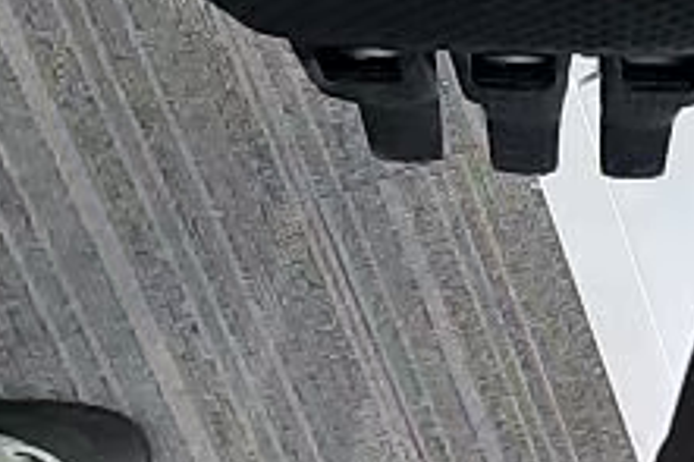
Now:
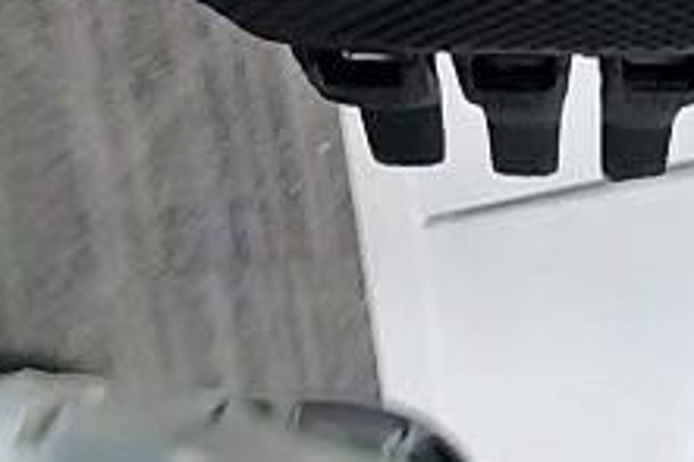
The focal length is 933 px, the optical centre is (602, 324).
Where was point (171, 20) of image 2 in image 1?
out of view
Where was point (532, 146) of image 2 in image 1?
on the gripper
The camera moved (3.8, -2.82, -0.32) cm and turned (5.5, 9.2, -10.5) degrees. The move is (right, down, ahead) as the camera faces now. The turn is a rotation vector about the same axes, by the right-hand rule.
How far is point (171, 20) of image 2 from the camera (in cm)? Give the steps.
Match in image 1: out of view, so can't triangulate
Depth by eye ~ 59.1 cm
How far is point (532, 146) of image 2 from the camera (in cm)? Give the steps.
Match in image 1: it moves with the camera, so can't triangulate
Depth by eye ~ 16.6 cm
